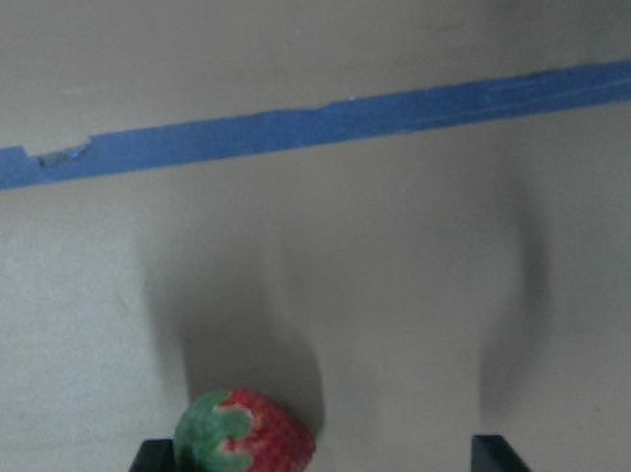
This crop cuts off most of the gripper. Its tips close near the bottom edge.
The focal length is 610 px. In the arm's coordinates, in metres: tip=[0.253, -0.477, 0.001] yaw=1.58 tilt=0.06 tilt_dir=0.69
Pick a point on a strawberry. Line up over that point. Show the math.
Strawberry: pixel (241, 450)
Spot straight below the gripper: (317, 447)
Offset right in the image ≈ -0.020 m
Offset up in the image ≈ 0.014 m
Image right, in the arm's axes = (cos(yaw), sin(yaw)) = (cos(1.58), sin(1.58)) = (-0.009, 1.000)
Image up, in the arm's axes = (-sin(yaw), cos(yaw)) = (-1.000, -0.009)
Move = offset right · image right + offset up · image up = -0.020 · (-0.009, 1.000) + 0.014 · (-1.000, -0.009) = (-0.014, -0.020) m
Goal = tip + move = (0.253, -0.477) + (-0.014, -0.020) = (0.239, -0.497) m
Length of the move = √((-0.014)² + (-0.020)²) = 0.024 m
Lined up before the move (within 0.02 m)? 0.024 ≥ 0.02, so no
